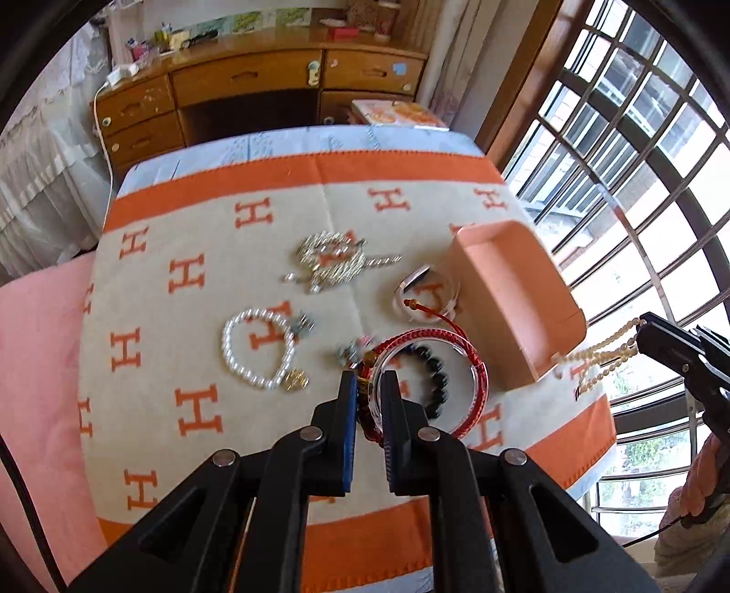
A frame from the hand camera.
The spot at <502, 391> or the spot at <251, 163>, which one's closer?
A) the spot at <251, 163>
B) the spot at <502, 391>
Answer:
B) the spot at <502, 391>
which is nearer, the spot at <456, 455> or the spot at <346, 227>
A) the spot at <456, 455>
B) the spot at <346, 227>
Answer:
A) the spot at <456, 455>
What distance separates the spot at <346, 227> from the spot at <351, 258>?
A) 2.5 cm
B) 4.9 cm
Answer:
B) 4.9 cm
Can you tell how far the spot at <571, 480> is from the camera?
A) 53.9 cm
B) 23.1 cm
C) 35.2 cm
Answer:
B) 23.1 cm
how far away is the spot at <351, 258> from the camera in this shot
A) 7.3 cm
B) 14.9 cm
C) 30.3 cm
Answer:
C) 30.3 cm
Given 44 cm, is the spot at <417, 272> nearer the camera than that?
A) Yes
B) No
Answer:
A) Yes
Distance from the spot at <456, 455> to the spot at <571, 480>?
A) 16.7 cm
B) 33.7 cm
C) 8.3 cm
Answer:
B) 33.7 cm
